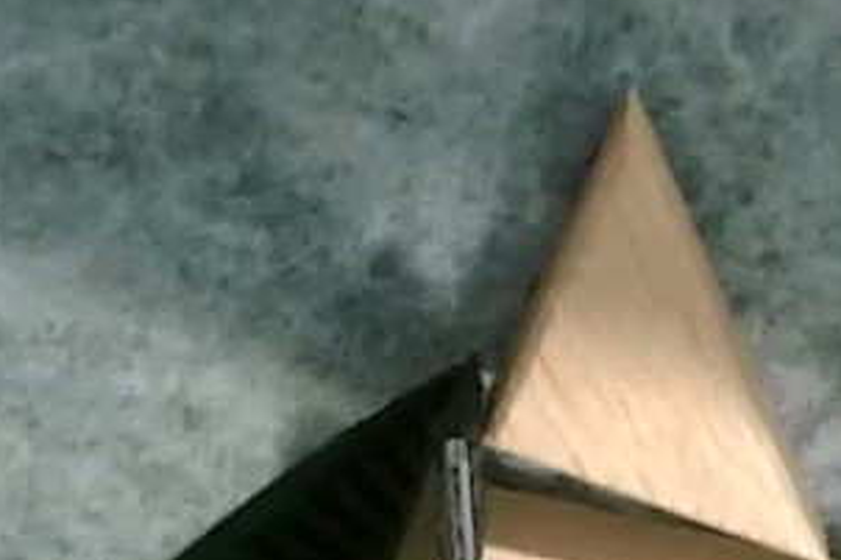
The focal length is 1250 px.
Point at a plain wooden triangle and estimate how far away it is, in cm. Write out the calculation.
Pixel: (633, 397)
Endpoints: (491, 427), (733, 326)
Apparent size = √((733 − 491)² + (427 − 326)²) = 262 px
Actual size ≈ 2.5 cm
Distance = focal length × actual size ÷ apparent size = 1250 × 2.5 ÷ 262 = 11.9 cm
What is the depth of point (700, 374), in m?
0.12
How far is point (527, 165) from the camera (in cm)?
11.4
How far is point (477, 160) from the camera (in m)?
0.11
